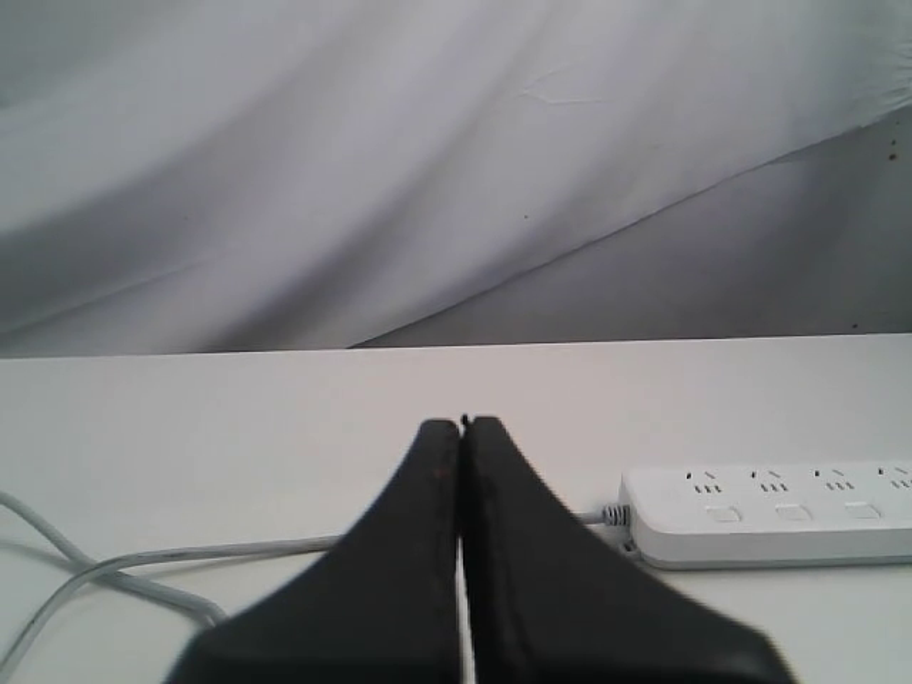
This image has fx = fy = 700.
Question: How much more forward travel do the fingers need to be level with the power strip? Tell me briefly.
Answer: Close to 246 mm.

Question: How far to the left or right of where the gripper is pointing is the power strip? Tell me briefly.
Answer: Estimate: 210 mm to the right.

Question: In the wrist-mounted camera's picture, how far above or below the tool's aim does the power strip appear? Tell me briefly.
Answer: Target offset 185 mm down.

